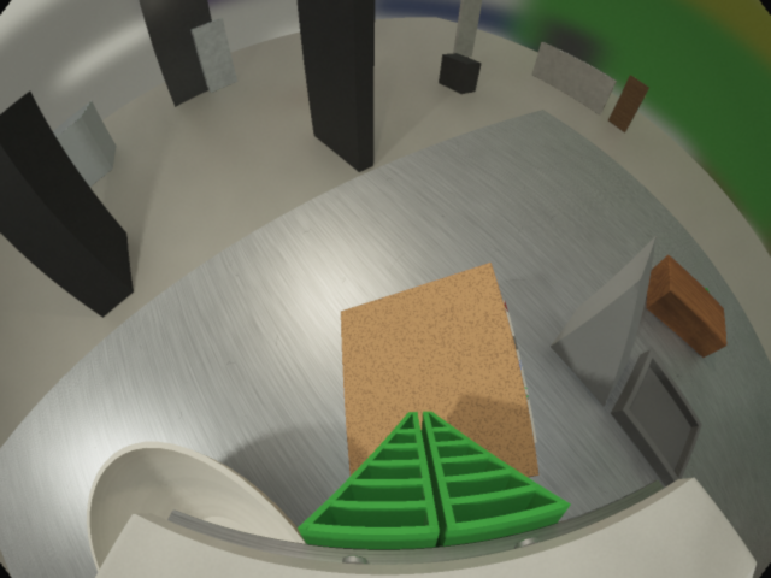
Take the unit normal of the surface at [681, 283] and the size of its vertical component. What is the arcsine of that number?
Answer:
90°
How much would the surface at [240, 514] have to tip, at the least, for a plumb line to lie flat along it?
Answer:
54°
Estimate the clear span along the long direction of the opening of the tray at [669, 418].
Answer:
8.1 centimeters
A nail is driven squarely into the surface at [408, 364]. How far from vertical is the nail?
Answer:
29°
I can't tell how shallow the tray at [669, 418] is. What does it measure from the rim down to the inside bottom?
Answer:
0.8 centimeters
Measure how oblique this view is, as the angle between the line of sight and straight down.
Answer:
29°
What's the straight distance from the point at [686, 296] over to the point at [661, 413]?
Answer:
9.2 centimeters
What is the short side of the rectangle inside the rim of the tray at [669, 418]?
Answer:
4.7 centimeters
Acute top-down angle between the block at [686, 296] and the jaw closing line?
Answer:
35°
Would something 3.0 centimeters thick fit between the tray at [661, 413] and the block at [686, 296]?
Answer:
yes
